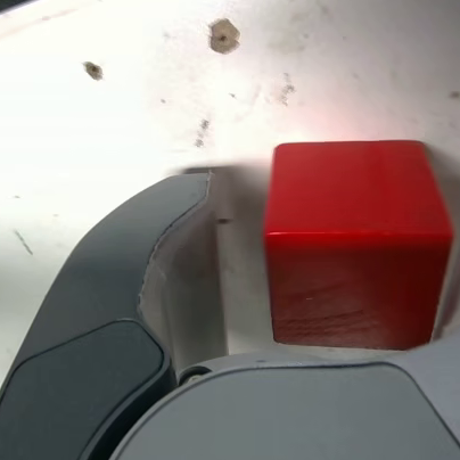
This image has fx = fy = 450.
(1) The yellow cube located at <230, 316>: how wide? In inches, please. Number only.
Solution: not visible
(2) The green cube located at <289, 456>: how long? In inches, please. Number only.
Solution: no green cube in this image
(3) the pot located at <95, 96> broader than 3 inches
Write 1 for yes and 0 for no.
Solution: can't see any pot
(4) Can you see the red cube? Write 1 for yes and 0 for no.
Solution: 1
